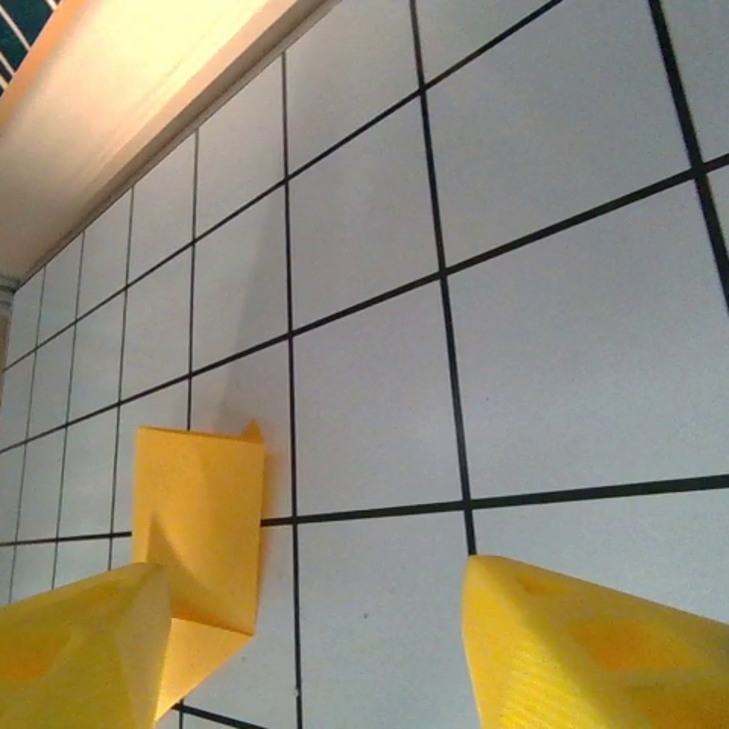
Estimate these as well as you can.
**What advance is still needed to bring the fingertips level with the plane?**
about 19.0 centimeters

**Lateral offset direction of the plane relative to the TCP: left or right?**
left

